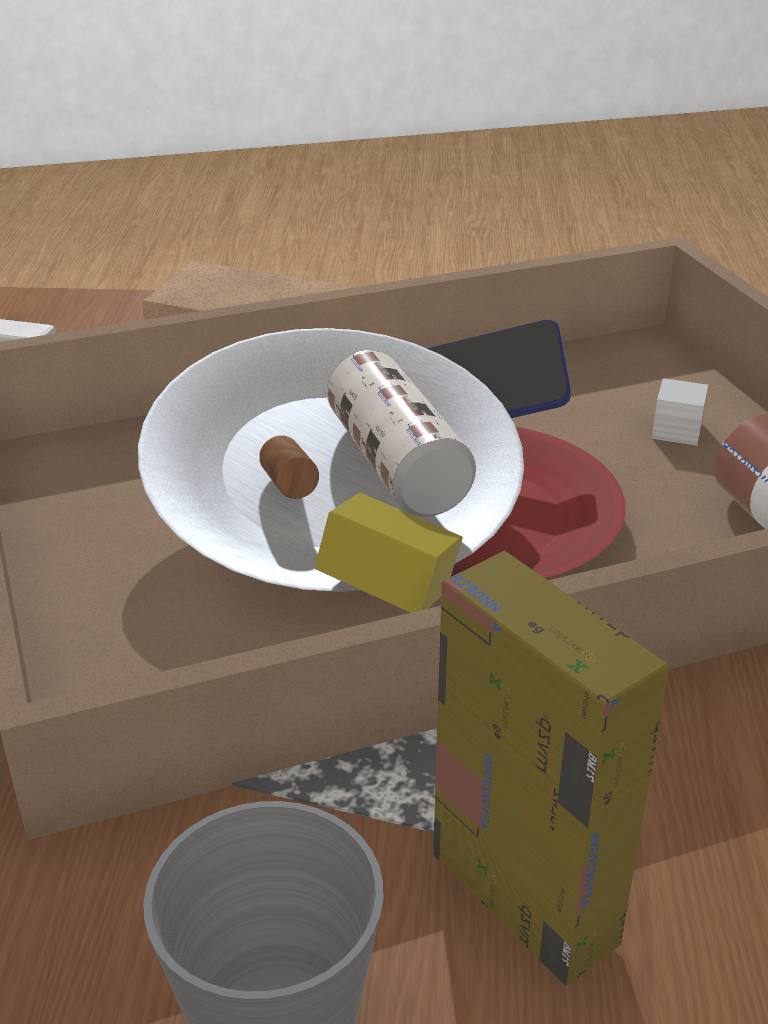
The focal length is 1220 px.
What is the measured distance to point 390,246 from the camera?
3.33 meters

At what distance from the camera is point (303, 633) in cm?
72.4

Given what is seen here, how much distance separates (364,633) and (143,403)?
1.270 ft

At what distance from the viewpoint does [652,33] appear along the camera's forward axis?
411.2cm

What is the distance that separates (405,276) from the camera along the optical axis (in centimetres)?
316.3

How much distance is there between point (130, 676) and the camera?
694 mm

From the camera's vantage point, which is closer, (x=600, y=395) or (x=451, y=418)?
(x=451, y=418)

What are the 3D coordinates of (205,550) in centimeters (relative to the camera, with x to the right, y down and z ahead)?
(-10.5, 2.3, 71.9)

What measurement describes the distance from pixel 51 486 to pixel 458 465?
30.6 cm

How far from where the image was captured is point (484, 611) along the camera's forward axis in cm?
47.8

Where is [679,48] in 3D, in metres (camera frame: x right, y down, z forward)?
(1.005, -1.576, 4.164)

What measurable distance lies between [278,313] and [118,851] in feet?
1.51

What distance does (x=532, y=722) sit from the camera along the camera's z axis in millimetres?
478

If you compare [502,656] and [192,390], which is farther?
[192,390]

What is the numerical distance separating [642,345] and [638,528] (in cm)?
26.9

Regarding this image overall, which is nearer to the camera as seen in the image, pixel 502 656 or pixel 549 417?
pixel 502 656

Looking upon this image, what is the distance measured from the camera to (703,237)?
3373 mm
